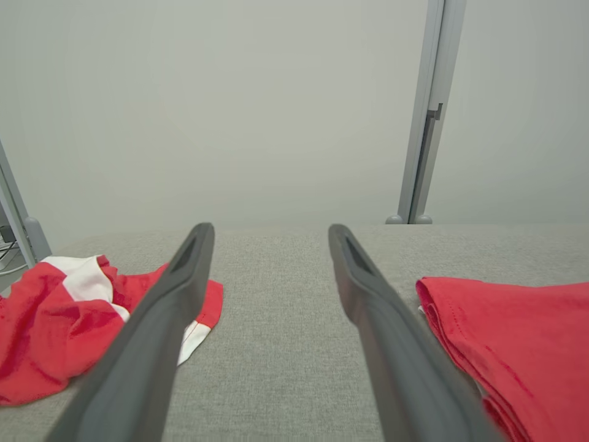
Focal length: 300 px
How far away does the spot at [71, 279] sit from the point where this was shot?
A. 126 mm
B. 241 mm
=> B.
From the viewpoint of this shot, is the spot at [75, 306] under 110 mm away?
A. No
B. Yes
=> A.
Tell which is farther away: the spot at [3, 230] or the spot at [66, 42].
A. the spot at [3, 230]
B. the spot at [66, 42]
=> A.
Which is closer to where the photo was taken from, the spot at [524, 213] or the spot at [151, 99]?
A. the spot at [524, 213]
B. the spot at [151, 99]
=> B.
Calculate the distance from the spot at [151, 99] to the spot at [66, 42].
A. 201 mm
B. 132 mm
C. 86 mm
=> A.
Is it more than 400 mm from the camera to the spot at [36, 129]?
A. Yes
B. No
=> A.
